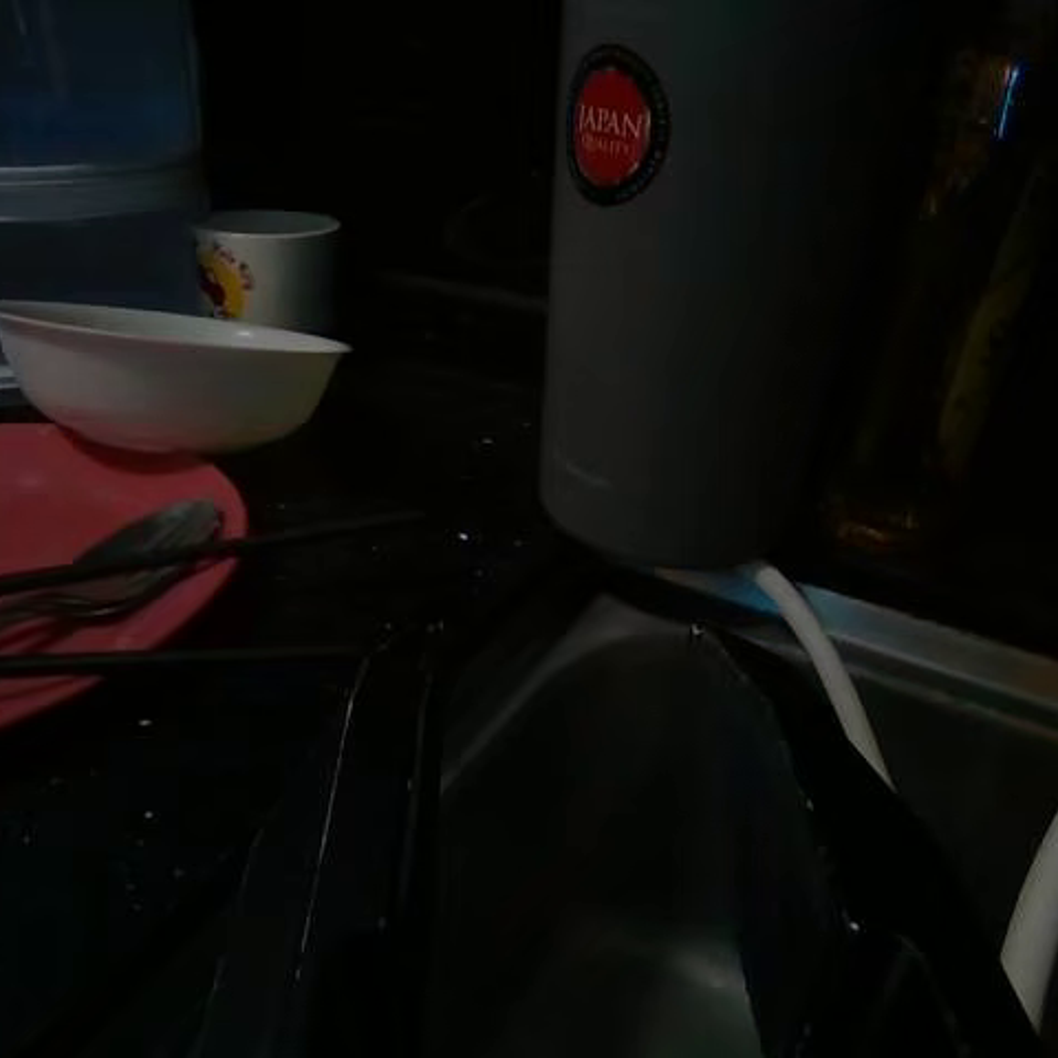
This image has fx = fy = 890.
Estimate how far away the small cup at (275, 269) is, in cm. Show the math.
Actual span ~ 7.5 cm
Endpoints: (196, 264), (333, 274)
Apparent span = sqrt((333 - 196)**2 + (274 - 264)**2) = 137 px
Distance from the camera = focal length * actual span / apparent span = 890 * 7.5 / 137 = 48.7 cm
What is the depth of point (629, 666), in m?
0.363
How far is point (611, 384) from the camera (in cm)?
32.6
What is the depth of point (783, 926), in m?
0.074
